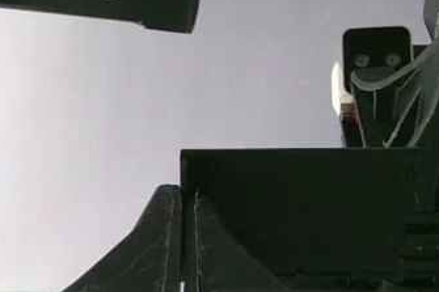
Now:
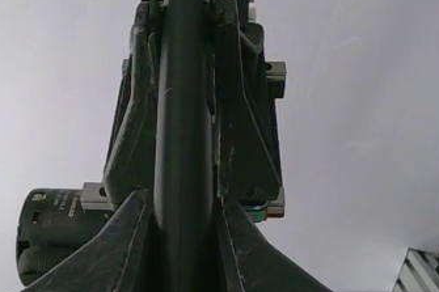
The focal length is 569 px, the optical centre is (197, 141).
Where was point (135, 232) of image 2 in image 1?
on the gripper
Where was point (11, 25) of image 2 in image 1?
[145, 134]
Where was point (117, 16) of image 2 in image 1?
[239, 116]
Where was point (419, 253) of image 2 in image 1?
out of view
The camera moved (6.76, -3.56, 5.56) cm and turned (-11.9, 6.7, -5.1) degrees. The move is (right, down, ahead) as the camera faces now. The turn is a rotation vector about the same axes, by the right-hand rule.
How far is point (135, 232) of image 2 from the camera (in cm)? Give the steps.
Same point in image 1: it moves with the camera, so can't triangulate
Estimated depth ≈ 11.2 cm
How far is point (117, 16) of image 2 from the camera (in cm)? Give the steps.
Same point in image 1: (239, 116)
Lens distortion: small
Corrected for the turn = (239, 116) rotated by (11.9, -6.7, 5.1) degrees = (180, -4)
Shift in x = 180 − 117 = 63 px
Pixels from centre = 180 − 197 = -17 px
Depth = (focal length × move right − pixels from centre × move ahead) / shift = (569 × 6.76 − (-17) × 5.56) / 63 = (3846.44 − (-94.52)) / 63 = 3940.96 / 63 = 62.6 cm
